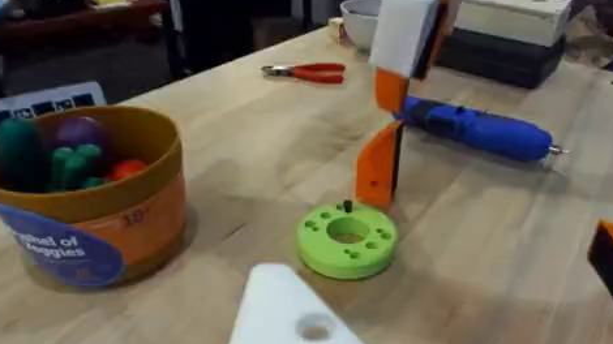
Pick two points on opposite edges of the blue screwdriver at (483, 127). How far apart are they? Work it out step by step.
Real span ≈ 4.3 cm
Endpoints: (478, 147), (488, 113)
Span in pixels = sqrt((488 - 478)^2 + (147 - 113)^2) = 35 px
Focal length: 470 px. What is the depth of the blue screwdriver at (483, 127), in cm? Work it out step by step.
Distance = focal length * real span / span in pixels = 470 * 4.3 / 35 = 57.7 cm
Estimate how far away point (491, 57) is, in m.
0.78
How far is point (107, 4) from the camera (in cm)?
141.6
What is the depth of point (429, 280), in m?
0.41
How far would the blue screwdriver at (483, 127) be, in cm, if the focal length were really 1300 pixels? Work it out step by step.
Distance = focal length * real span / span in pixels = 1300 * 4.3 / 35 = 159.7 cm
